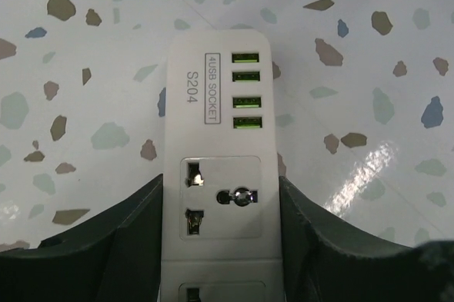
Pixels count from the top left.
(1) distance from fingertips to the white power strip at column 219, row 122?
1) 33 mm
2) 72 mm
Solution: 1
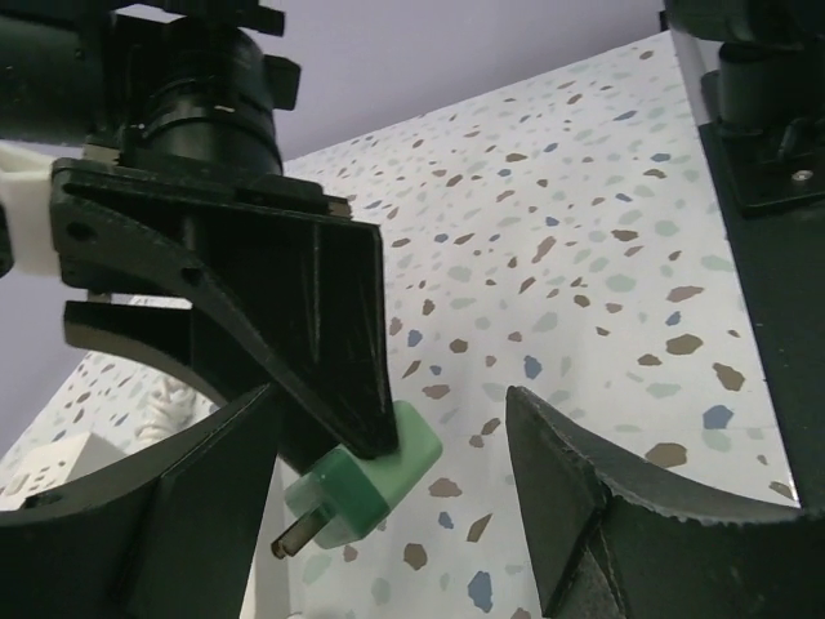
(2) distance from fingertips to the green plug at column 368, row 488?
1) 32 mm
2) 56 mm
Solution: 1
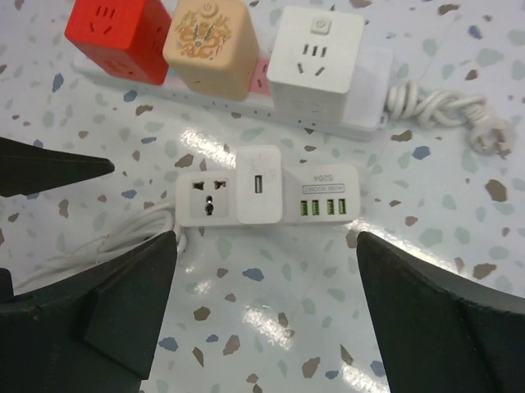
(3) distance from fingertips to the long white power strip at column 365, row 86?
1) 87 mm
2) 190 mm
3) 40 mm
4) 413 mm
Solution: 2
